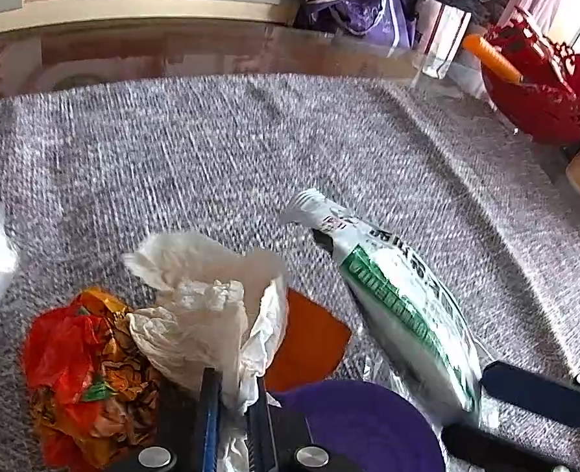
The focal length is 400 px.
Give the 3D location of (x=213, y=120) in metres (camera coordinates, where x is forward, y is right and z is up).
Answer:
(0.251, -0.048, 0.076)

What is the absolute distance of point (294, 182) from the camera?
237 mm

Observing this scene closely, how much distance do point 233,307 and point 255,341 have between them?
1.2 centimetres

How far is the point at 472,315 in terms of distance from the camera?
0.725 feet

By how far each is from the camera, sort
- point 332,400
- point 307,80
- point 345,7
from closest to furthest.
point 332,400
point 307,80
point 345,7

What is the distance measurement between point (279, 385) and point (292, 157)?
155mm

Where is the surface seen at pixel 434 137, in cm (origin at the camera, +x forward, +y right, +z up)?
(33.0, 12.8, 8.7)

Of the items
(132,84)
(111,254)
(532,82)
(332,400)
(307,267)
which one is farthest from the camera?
(532,82)

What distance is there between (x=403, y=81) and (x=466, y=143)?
94 mm

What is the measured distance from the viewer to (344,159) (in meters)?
0.268

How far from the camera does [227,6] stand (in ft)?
4.115

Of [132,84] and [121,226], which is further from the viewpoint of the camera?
[132,84]

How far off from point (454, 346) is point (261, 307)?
2.77 inches

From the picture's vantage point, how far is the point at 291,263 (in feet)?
0.655

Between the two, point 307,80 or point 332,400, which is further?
point 307,80

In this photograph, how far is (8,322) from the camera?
13.2 centimetres

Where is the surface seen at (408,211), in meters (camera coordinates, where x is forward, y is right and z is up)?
(0.258, 0.079, 0.017)

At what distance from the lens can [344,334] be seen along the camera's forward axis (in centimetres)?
15.0

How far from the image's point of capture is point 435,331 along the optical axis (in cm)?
12.8

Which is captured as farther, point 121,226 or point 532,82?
point 532,82

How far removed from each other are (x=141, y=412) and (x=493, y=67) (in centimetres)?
48.4

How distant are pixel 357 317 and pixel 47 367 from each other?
0.463 feet

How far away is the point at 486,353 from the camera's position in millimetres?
199
